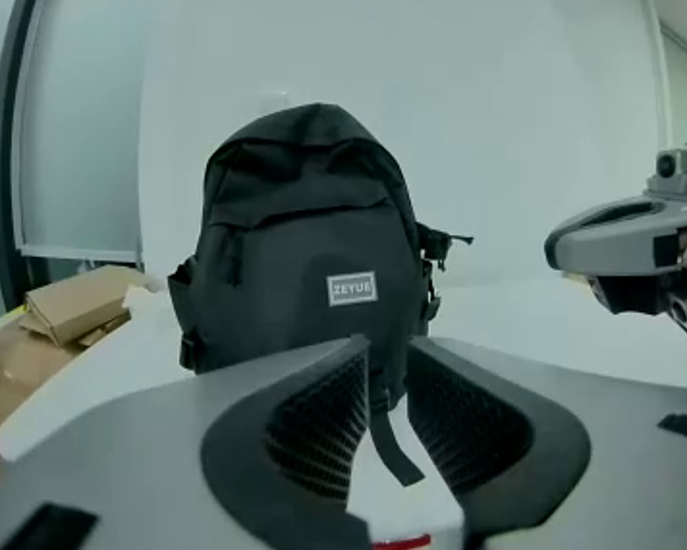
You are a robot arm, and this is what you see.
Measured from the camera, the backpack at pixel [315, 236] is thirty-three centimetres away.
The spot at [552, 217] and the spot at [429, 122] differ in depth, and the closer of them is the spot at [429, 122].
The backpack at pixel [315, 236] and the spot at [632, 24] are two hundred one centimetres apart.
